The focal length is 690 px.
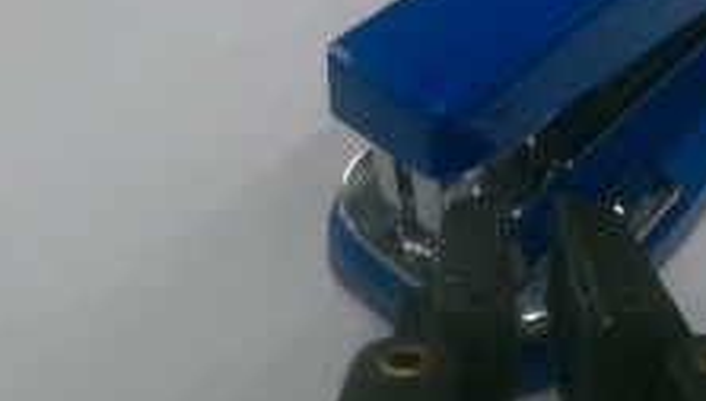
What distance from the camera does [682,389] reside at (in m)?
0.061

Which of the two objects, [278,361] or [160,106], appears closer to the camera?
[278,361]

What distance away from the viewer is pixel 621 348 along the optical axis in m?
0.069

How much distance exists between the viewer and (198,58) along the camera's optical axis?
193mm

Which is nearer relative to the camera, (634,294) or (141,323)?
(634,294)

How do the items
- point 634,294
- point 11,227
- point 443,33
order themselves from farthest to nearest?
point 11,227
point 443,33
point 634,294

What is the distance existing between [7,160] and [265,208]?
0.226ft

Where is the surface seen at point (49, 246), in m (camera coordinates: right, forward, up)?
(-0.065, 0.161, -0.010)

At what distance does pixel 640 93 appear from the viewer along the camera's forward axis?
12.6cm

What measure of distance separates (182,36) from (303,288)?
3.72 inches

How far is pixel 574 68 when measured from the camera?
9.9cm

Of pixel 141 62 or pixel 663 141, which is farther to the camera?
pixel 141 62

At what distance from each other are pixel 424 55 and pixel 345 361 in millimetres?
62

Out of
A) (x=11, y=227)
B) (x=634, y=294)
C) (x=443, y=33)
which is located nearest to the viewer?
(x=634, y=294)

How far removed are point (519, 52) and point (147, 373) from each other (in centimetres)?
9.2

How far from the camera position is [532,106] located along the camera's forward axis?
0.093 m

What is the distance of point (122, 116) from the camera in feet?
0.605

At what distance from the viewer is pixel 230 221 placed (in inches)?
6.13

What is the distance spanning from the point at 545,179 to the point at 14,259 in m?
0.118

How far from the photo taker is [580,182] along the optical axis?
119 mm

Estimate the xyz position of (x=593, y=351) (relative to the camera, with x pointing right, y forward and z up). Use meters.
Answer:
(0.026, 0.071, -0.016)

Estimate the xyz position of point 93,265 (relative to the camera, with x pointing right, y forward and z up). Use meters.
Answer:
(-0.054, 0.155, -0.014)

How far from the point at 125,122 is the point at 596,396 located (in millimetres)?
144
